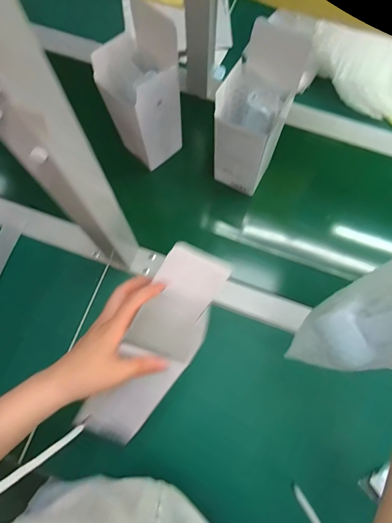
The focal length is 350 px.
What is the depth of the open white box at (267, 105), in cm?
49.0
